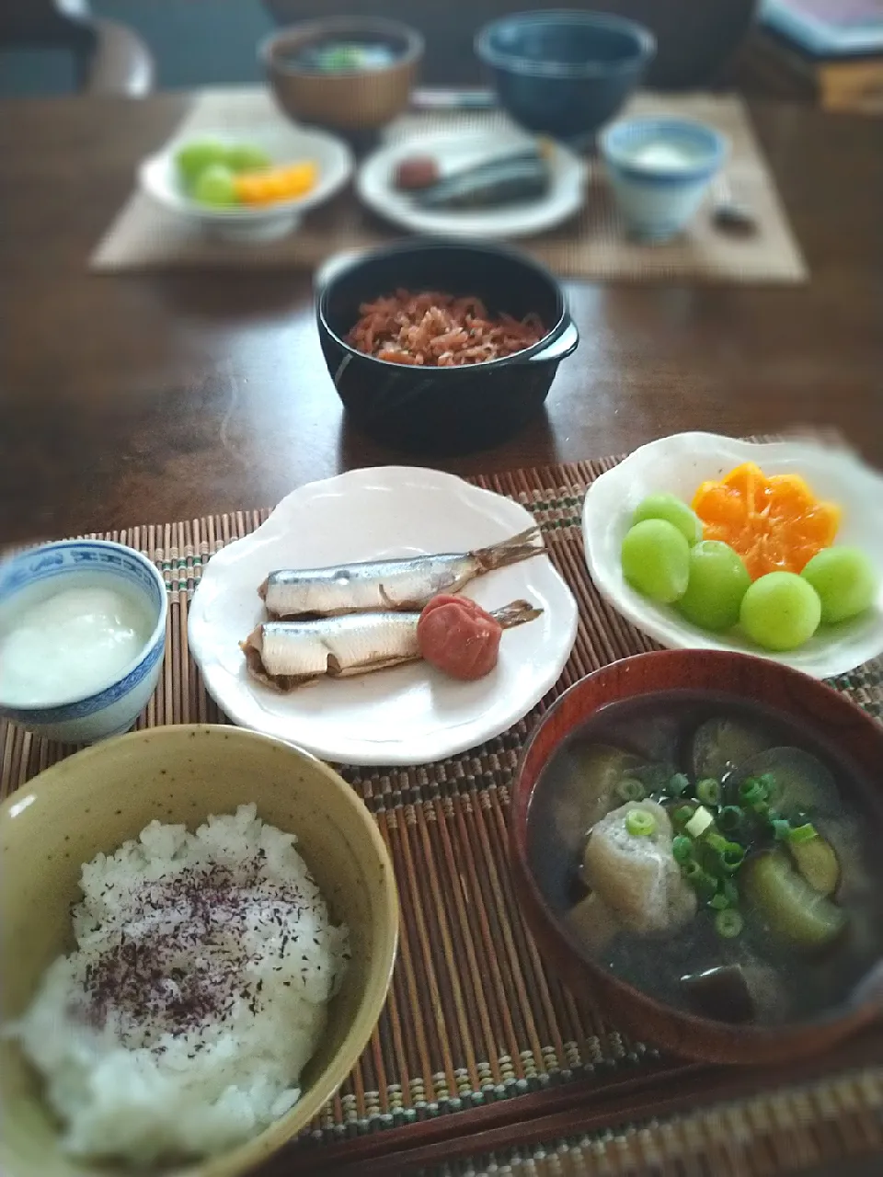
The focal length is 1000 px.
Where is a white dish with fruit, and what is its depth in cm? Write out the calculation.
Pixel: (248, 177)
Edge pixels: (143, 188), (349, 171)
Span in pixels = √((349 − 143)² + (188 − 171)²) = 207 px
Real span ≈ 14.2 cm
Depth = focal length × real span / span in pixels = 1000 × 14.2 / 207 = 68.6 cm
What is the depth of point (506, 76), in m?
0.649
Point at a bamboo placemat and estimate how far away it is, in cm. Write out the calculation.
Pixel: (550, 248)
Edge pixels: (126, 207), (785, 219)
Span in pixels = √((785 − 126)² + (219 − 207)²) = 659 px
Real span ≈ 44.7 cm
Depth = focal length × real span / span in pixels = 1000 × 44.7 / 659 = 67.8 cm
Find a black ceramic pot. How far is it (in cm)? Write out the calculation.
Pixel: (442, 389)
Edge pixels: (320, 341), (575, 348)
Span in pixels = √((575 − 320)² + (348 − 341)²) = 255 px
Real span ≈ 13.9 cm
Depth = focal length × real span / span in pixels = 1000 × 13.9 / 255 = 54.5 cm
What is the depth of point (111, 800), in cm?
41.0
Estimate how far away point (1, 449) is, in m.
0.424
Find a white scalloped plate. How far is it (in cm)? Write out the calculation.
Pixel: (397, 692)
Edge pixels: (189, 622), (574, 618)
Span in pixels = √((574 − 189)² + (622 − 618)²) = 385 px
Real span ≈ 19.3 cm
Depth = focal length × real span / span in pixels = 1000 × 19.3 / 385 = 50.1 cm
